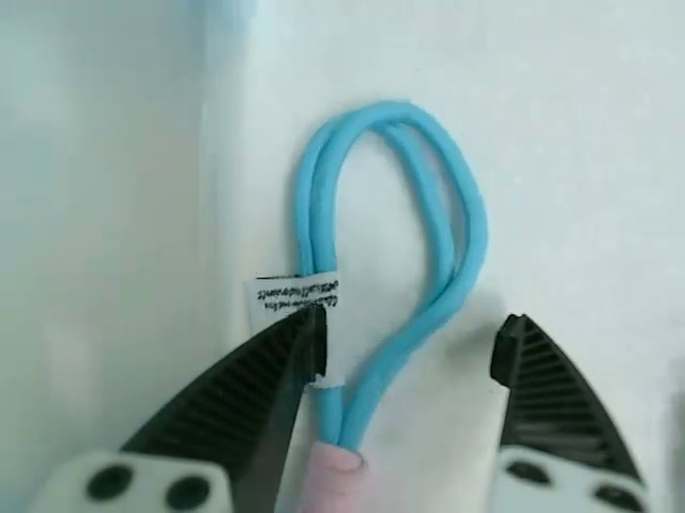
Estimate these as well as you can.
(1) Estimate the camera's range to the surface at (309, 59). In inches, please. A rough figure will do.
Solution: about 6 inches
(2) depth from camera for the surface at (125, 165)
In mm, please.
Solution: about 173 millimeters
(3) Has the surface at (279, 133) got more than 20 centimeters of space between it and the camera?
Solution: no
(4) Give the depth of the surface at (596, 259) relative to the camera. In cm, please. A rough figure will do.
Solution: about 14 centimeters
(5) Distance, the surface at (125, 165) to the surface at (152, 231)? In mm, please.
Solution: about 26 millimeters
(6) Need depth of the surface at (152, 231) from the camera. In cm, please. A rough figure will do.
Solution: about 17 centimeters
